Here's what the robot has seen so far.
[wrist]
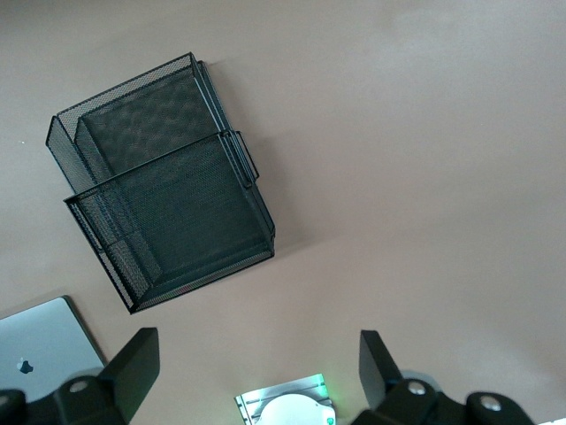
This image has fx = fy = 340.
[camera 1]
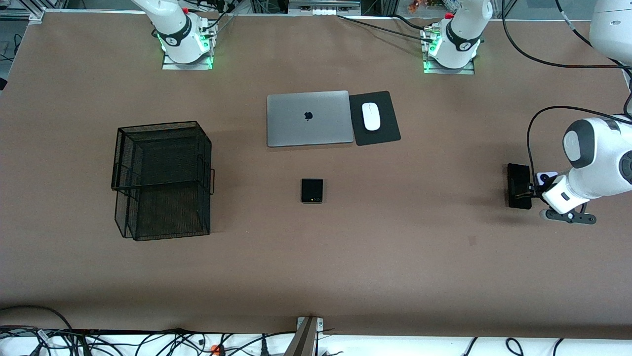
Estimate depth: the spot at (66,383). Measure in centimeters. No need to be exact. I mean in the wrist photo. 10
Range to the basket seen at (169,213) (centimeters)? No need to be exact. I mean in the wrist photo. 64
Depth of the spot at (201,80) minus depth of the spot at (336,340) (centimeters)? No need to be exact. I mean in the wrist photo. -20
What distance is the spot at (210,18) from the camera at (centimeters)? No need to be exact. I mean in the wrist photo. 58
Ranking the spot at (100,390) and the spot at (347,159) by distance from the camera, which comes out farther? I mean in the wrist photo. spot at (347,159)
